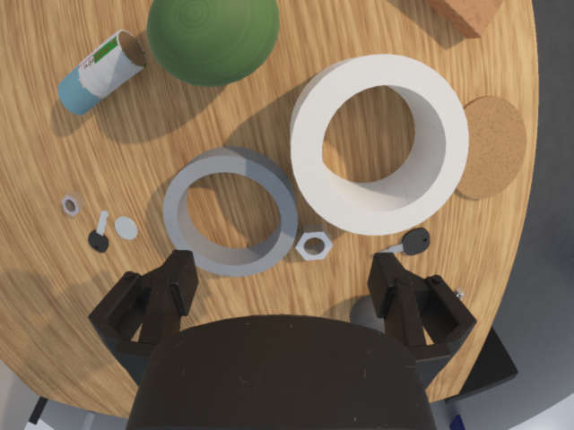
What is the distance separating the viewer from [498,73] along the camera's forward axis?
0.560 ft

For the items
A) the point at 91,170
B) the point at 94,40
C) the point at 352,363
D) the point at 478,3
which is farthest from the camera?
the point at 91,170

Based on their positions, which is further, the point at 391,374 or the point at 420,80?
the point at 420,80

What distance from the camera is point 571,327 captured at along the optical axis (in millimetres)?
1409

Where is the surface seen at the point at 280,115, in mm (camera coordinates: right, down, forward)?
(-5, -68, 193)

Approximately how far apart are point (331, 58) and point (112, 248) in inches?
9.80

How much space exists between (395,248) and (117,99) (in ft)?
0.84

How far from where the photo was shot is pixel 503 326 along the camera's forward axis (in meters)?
1.27

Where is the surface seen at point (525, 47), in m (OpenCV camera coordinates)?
(0.196, -0.138, 0.157)

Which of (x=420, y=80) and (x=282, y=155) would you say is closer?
(x=420, y=80)

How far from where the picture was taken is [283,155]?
20.7cm

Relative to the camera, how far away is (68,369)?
376mm

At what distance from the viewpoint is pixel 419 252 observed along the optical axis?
0.24 meters

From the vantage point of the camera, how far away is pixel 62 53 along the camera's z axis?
16.0cm

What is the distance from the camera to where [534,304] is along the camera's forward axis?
3.966 feet

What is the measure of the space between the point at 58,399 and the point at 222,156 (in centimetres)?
77.7

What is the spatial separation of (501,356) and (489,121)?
1.38 meters
